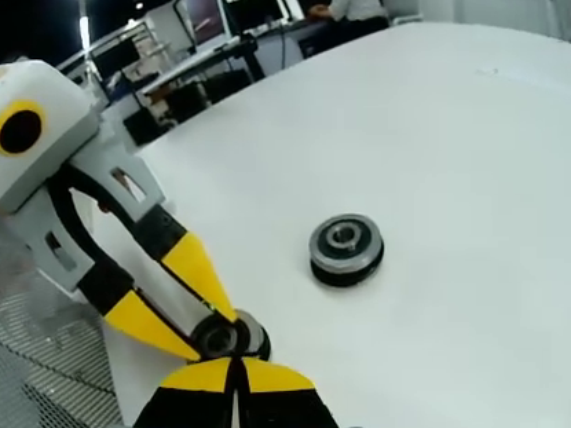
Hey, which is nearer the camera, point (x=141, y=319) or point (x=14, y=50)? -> Going with point (x=141, y=319).
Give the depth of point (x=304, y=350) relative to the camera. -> Point (x=304, y=350) sits about 13.8 centimeters away.
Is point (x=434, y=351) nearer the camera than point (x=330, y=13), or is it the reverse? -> Point (x=434, y=351) is closest.
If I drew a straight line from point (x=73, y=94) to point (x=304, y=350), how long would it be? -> I get 17.3 centimeters.
